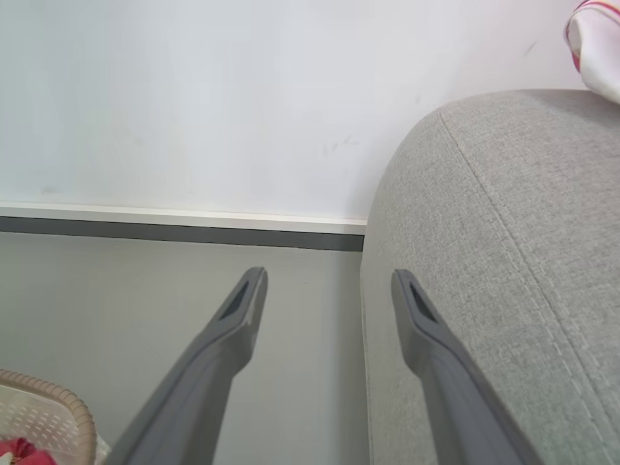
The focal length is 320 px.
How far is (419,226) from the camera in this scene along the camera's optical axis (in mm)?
204

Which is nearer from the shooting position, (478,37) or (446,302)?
(446,302)

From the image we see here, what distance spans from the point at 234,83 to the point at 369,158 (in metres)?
0.210

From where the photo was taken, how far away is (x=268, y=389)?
397 mm

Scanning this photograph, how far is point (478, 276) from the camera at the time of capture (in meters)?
0.142

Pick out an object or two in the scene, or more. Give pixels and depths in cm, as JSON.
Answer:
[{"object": "dark baseboard", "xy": [141, 232], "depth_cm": 59.7}]

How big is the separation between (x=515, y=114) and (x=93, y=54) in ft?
1.587

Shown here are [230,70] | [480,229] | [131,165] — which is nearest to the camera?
[480,229]

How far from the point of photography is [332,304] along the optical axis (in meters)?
0.503

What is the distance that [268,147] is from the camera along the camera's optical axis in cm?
48.1

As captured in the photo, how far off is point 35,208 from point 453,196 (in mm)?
696

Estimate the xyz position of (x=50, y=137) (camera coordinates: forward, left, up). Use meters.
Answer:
(0.500, 0.394, 0.144)

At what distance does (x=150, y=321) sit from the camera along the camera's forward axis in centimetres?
46.5

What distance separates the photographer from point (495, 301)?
12.8 centimetres

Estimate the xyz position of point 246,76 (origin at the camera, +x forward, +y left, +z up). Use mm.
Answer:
(420, 81, 198)

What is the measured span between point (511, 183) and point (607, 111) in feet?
0.329

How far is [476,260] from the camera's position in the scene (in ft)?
0.487

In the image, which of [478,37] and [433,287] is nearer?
[433,287]
